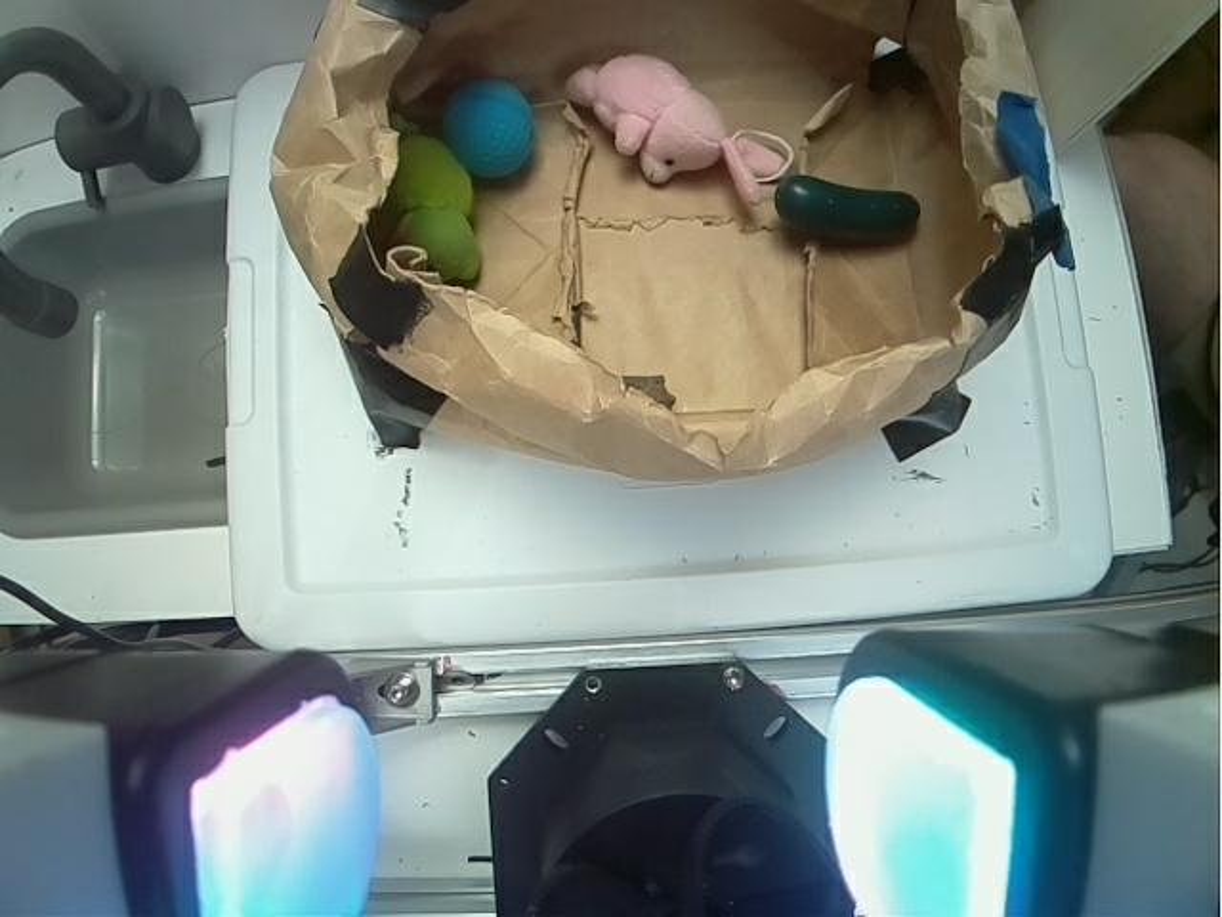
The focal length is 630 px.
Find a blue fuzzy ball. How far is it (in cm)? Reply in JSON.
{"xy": [491, 128], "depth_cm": 26.9}
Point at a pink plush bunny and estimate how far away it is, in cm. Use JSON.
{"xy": [659, 119], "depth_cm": 27.1}
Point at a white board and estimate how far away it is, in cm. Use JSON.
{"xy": [669, 545], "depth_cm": 28.3}
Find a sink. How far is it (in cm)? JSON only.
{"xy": [105, 365], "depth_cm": 36.7}
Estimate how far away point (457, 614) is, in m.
0.284
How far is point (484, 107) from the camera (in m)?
0.268
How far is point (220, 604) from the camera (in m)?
0.295
